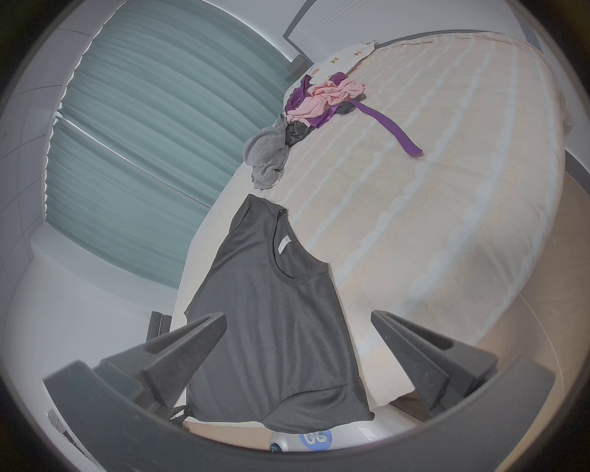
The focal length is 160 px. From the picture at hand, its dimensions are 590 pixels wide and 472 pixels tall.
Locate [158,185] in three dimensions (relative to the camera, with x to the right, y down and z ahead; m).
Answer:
(-1.438, -0.535, 1.315)

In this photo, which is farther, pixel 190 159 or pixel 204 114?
pixel 190 159

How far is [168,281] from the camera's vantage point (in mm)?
2102

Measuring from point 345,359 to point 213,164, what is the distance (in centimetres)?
177.7

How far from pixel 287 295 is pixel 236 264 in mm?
205

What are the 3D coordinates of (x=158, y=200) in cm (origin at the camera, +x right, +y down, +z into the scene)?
(-150.2, -39.4, 140.3)

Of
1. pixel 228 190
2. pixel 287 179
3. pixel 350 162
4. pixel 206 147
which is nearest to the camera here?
pixel 350 162

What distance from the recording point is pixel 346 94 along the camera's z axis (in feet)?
1.12

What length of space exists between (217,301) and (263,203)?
0.28 meters

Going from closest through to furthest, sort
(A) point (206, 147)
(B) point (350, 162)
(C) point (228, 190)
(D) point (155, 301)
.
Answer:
(B) point (350, 162) < (C) point (228, 190) < (A) point (206, 147) < (D) point (155, 301)

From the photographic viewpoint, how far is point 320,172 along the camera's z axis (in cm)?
30.9

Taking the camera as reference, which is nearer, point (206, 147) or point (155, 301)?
point (206, 147)

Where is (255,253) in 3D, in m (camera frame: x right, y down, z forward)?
(-0.083, 0.038, 0.333)

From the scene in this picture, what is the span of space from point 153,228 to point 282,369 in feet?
7.28

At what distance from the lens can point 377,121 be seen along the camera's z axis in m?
0.25

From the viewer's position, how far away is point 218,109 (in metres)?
1.14

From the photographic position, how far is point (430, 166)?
0.15 metres

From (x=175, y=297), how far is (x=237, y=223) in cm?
265.6

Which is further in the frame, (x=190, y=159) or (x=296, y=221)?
(x=190, y=159)

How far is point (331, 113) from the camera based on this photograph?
39.1cm

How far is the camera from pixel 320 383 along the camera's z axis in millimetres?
130

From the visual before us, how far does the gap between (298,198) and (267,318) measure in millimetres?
232

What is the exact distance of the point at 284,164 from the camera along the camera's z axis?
18.49 inches
